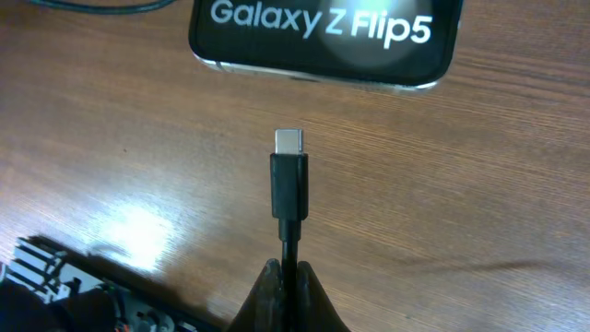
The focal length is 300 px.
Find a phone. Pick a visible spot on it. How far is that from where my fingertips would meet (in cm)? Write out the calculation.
Where the fingertips would meet: pixel (291, 275), depth ≈ 9.5 cm
Phone: pixel (365, 41), depth ≈ 7.6 cm
Forward = object depth - fingertip depth = 7.6 - 9.5 = -1.9 cm
Right of the fingertips ≈ 1.9 cm
Down from the fingertips ≈ -6.6 cm
Straight-line distance = √(forward² + right² + down²) = √((-1.9)² + 1.9² + (-6.6)²) = 7.1 cm
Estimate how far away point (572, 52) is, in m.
0.27
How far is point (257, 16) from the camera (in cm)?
8.1
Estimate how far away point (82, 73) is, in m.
0.46
